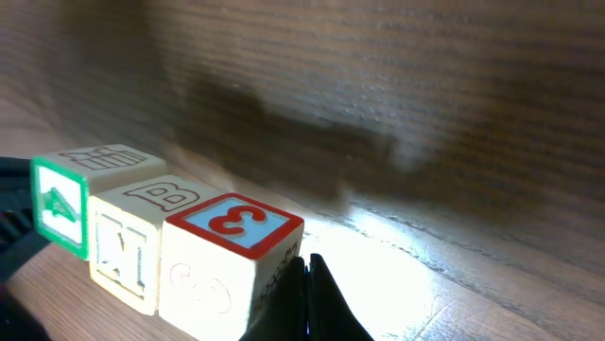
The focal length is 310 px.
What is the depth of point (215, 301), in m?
0.081
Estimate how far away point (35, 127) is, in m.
0.221
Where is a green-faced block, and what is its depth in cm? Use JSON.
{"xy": [77, 173], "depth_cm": 10.0}
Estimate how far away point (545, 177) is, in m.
0.093
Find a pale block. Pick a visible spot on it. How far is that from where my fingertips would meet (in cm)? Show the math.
Where the fingertips would meet: pixel (299, 282), depth ≈ 9.5 cm
Pale block: pixel (130, 208), depth ≈ 9.3 cm
Forward = object depth - fingertip depth = 9.3 - 9.5 = -0.2 cm
Right of the fingertips ≈ -5.1 cm
Down from the fingertips ≈ -2.3 cm
Straight-line distance = sqrt(forward^2 + right^2 + down^2) = sqrt((-0.2)^2 + (-5.1)^2 + (-2.3)^2) = 5.6 cm
